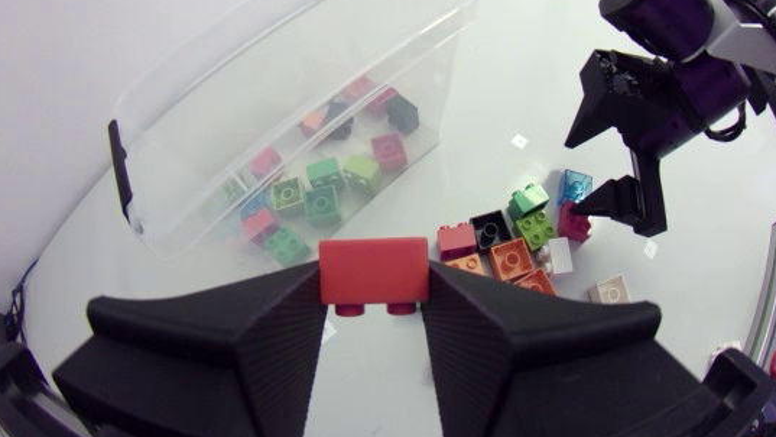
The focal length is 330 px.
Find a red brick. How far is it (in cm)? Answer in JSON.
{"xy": [374, 269], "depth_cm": 9.6}
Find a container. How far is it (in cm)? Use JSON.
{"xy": [214, 103], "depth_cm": 29.5}
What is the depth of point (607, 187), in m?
0.201
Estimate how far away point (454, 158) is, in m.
0.342
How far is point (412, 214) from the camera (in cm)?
31.9
